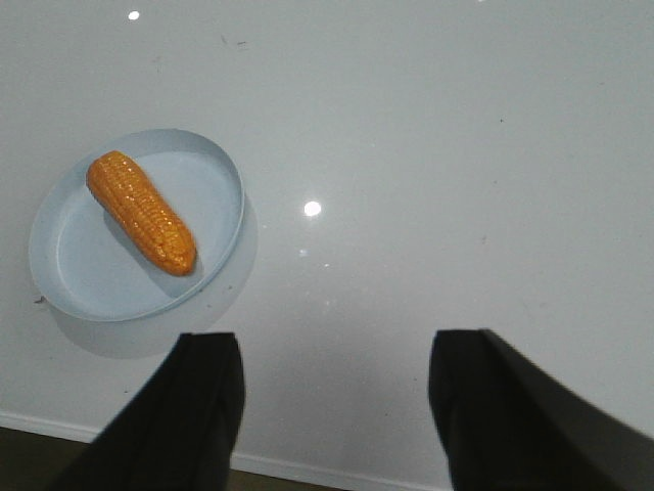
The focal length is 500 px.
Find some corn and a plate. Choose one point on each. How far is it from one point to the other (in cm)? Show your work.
Corn: pixel (117, 181), depth ≈ 40.8 cm
Plate: pixel (87, 266), depth ≈ 42.3 cm
Offset in the image plane ≈ 7.6 cm
Depth offset = 42.3 - 40.8 = 1.5 cm
Straight-line distance = √(offset in the image plane² + depth offset²) = √(7.6² + 1.5²) = 7.7 cm
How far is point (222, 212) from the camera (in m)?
0.430
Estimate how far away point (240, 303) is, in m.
0.388
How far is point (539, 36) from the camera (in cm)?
47.5
